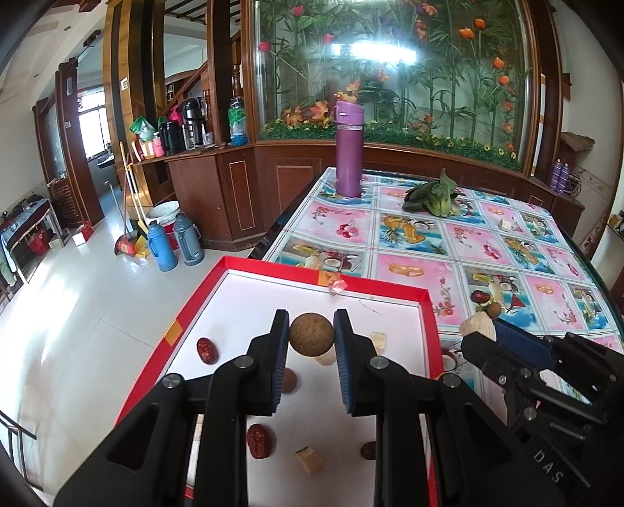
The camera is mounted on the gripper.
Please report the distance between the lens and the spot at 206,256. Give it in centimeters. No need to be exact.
About 163 cm
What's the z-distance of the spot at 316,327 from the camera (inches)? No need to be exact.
About 4 in
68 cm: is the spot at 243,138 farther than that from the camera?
Yes
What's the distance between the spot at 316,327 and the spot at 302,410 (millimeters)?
About 117 mm
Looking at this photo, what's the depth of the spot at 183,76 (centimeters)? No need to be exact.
About 352 cm
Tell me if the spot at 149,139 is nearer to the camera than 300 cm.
Yes
